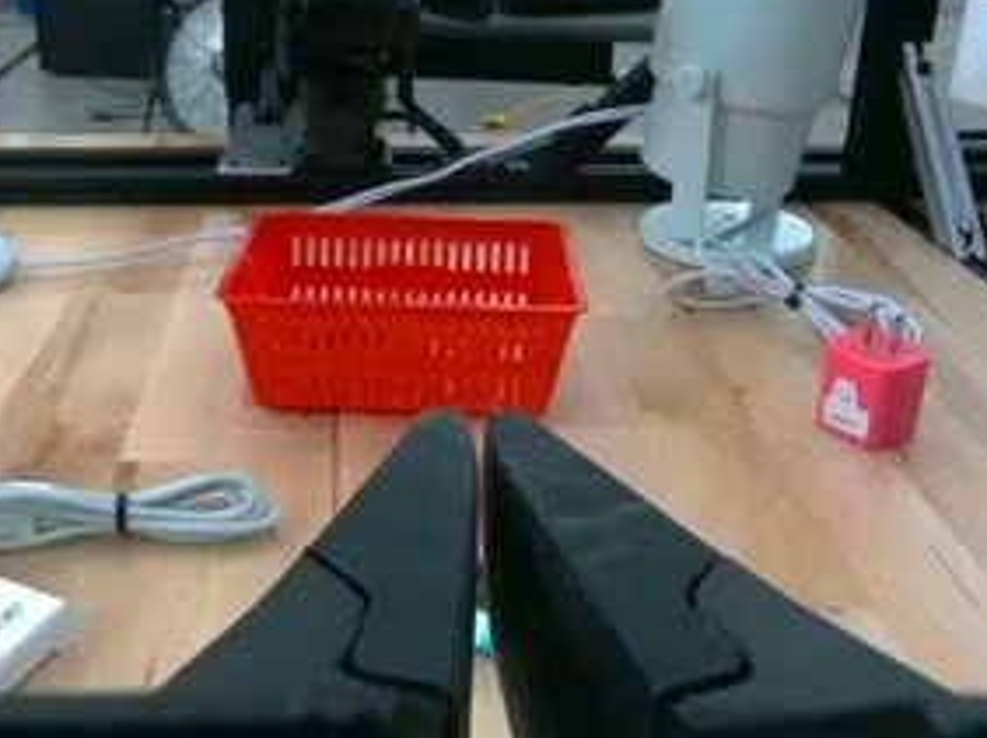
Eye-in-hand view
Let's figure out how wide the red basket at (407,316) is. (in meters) 0.152 meters or so.
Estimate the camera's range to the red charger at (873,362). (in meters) Close to 0.478 meters.
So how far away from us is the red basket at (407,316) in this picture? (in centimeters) I'd estimate 49.1 centimeters.
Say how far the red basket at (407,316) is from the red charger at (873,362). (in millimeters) 198 millimeters or so.
